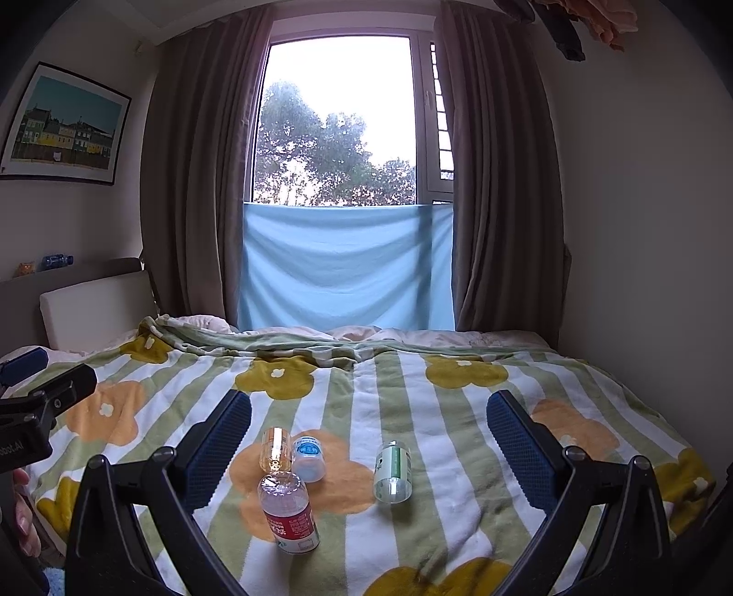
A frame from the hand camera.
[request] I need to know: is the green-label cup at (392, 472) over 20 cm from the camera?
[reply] Yes.
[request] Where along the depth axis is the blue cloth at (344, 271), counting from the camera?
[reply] Around 127.0 cm.
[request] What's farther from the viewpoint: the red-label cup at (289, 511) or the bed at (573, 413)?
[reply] The bed.
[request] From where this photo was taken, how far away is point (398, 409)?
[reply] Around 60.8 cm.
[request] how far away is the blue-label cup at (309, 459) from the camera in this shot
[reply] Around 40.1 cm.
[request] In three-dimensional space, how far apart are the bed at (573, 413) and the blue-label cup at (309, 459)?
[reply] Around 57.3 cm.
